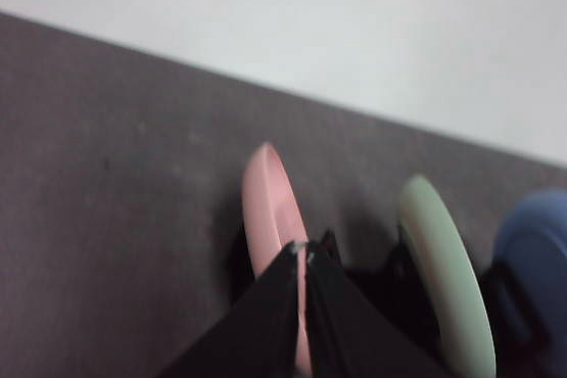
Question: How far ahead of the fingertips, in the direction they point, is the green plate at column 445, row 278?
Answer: around 7.8 inches

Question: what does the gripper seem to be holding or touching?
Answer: it looks like it's at the edge of the pink plate.

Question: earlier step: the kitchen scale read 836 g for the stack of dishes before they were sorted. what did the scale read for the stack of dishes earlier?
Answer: it read 836 g.

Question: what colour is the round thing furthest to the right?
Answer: blue

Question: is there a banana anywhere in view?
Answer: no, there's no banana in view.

